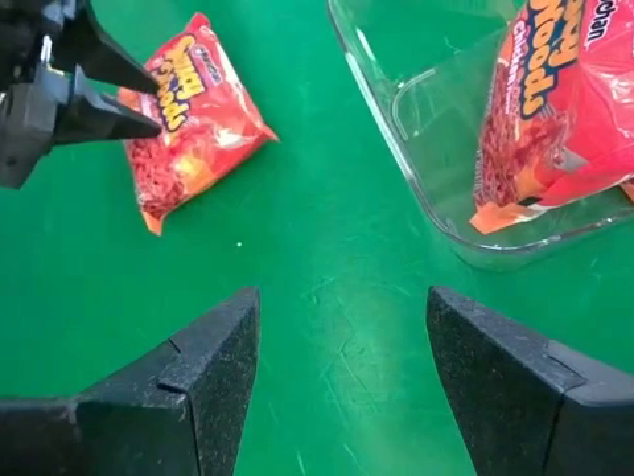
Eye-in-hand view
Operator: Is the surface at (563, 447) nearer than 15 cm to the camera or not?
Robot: yes
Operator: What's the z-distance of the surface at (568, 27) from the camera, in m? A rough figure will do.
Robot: 0.19 m
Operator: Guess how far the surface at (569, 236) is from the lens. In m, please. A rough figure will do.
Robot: 0.24 m
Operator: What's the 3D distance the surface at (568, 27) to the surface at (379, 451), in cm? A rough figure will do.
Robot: 24 cm
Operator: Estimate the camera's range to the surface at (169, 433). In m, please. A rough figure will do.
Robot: 0.05 m
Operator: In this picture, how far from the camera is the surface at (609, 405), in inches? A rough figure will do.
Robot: 2 in
